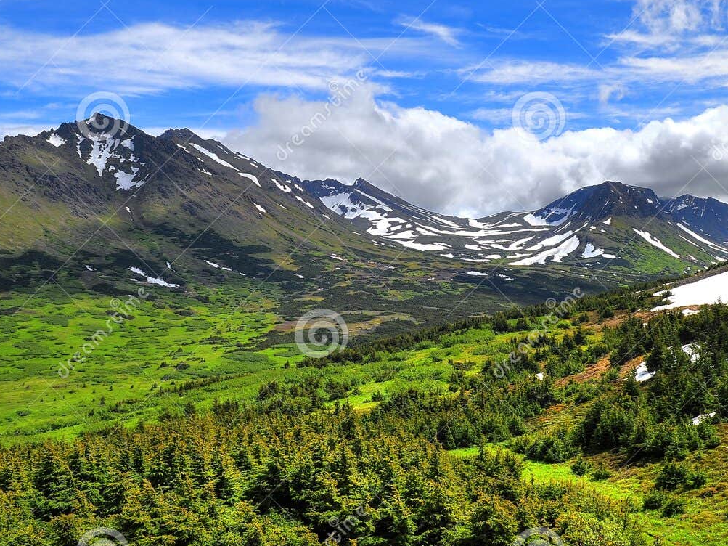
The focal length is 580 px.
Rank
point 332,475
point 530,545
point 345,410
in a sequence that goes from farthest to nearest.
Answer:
point 345,410, point 332,475, point 530,545

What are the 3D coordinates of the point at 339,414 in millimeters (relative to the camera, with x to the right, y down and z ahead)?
(-2447, 15932, 66925)

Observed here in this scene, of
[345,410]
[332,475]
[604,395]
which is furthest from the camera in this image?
[345,410]

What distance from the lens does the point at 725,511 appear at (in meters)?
29.7

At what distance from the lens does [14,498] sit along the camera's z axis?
1466 inches

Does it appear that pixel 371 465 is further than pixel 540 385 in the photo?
No

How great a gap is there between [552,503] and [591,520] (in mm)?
1971

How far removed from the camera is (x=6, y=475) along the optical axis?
139 ft

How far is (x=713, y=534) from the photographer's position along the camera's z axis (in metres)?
28.0

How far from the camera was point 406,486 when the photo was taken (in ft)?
98.6

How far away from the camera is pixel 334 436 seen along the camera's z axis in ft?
140

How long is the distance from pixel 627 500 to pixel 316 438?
65.0ft

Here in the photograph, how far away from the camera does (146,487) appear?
31065mm

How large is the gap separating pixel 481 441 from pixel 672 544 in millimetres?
28087

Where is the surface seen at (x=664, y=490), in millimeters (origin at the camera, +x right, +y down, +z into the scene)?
(18807, 13602, 34977)

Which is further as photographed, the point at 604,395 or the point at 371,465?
the point at 604,395

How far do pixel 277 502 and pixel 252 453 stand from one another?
576cm

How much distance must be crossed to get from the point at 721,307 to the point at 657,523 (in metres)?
42.6

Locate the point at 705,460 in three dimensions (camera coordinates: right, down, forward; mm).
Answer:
(22425, 12364, 36374)

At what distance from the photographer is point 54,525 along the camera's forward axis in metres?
31.5

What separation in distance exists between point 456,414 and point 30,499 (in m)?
38.3

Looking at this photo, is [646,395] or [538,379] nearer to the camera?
[646,395]

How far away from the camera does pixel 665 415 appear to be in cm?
4504
